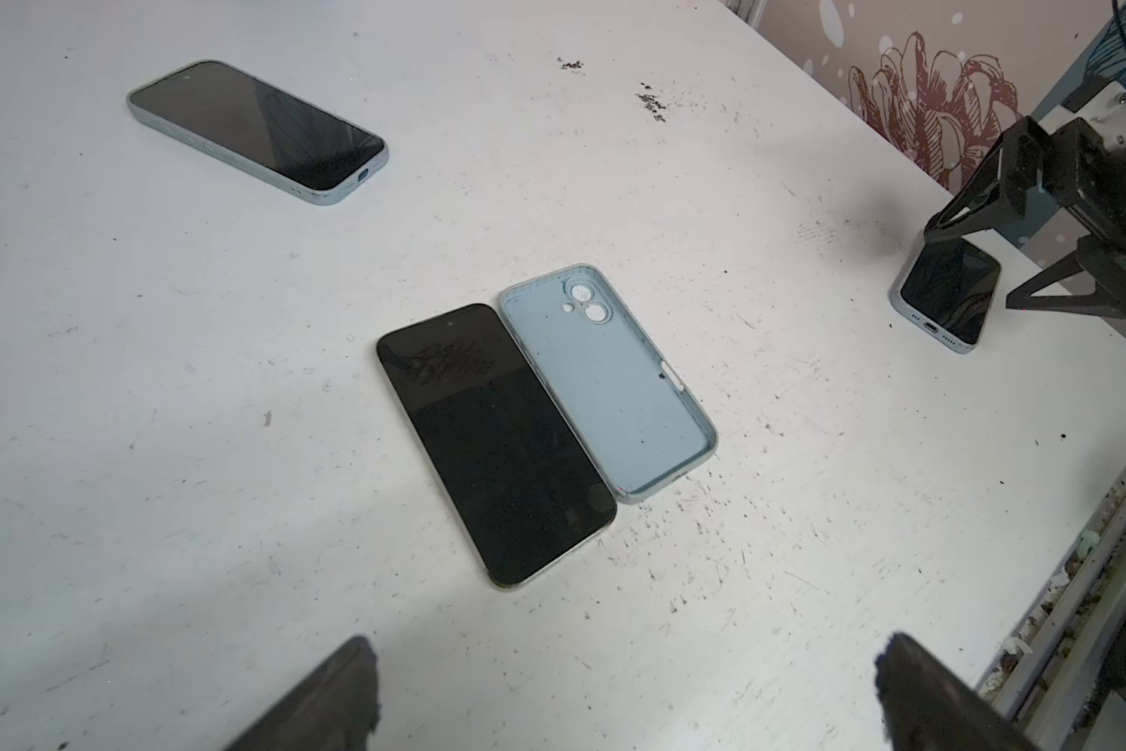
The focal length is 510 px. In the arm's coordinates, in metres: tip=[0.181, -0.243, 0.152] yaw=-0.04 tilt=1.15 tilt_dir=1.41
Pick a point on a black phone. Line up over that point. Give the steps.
Black phone: pixel (524, 485)
Where the gripper would land: (529, 740)
Error right in the image ≈ -0.014 m
Error up in the image ≈ 0.099 m
Image right, in the arm's axes = (cos(yaw), sin(yaw)) = (cos(-0.04), sin(-0.04)) = (0.999, -0.040)
Image up, in the arm's axes = (-sin(yaw), cos(yaw)) = (0.040, 0.999)
Move = error right × image right + error up × image up = -0.014 × (0.999, -0.040) + 0.099 × (0.040, 0.999) = (-0.010, 0.099) m
New position = tip + move = (0.181, -0.243) + (-0.010, 0.099) = (0.171, -0.144) m
Distance to move = √((-0.010)² + 0.099²) = 0.100 m
Lined up before moving (within 0.02 m)? 0.100 ≥ 0.02, so no
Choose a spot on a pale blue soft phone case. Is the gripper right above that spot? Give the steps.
Pale blue soft phone case: pixel (645, 431)
Where the gripper would land: (529, 740)
Error right in the image ≈ 0.051 m
Error up in the image ≈ 0.139 m
Image right, in the arm's axes = (cos(yaw), sin(yaw)) = (cos(-0.04), sin(-0.04)) = (0.999, -0.040)
Image up, in the arm's axes = (-sin(yaw), cos(yaw)) = (0.040, 0.999)
Move = error right × image right + error up × image up = 0.051 × (0.999, -0.040) + 0.139 × (0.040, 0.999) = (0.057, 0.137) m
New position = tip + move = (0.181, -0.243) + (0.057, 0.137) = (0.238, -0.106) m
Distance to move = √(0.057² + 0.137²) = 0.148 m
Lined up (within 0.02 m)? 0.148 ≥ 0.02, so no
